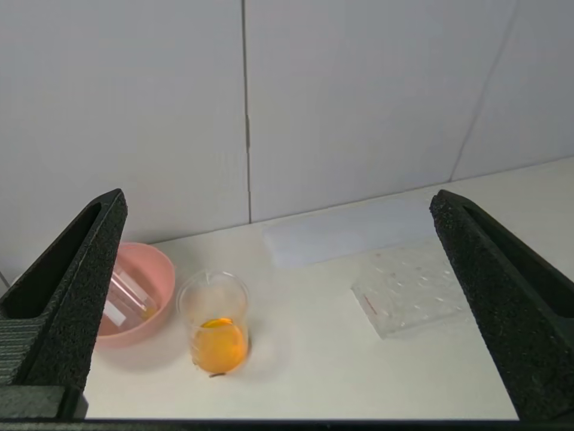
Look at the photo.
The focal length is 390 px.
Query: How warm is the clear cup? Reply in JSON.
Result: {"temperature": null, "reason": "can't be told from a photo"}
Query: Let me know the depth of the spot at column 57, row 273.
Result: About 80 mm.
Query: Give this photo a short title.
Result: Gripper over a white tabletop
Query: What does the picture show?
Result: Between two black gripper fingers, a white surface against a pale wall holds a pink bowl with something inside, a clear cup with orange contents, and a clear plastic item with a bumpy top.
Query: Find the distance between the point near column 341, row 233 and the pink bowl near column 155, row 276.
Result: About 303 mm.
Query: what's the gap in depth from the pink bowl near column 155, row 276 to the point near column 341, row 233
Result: About 121 mm.
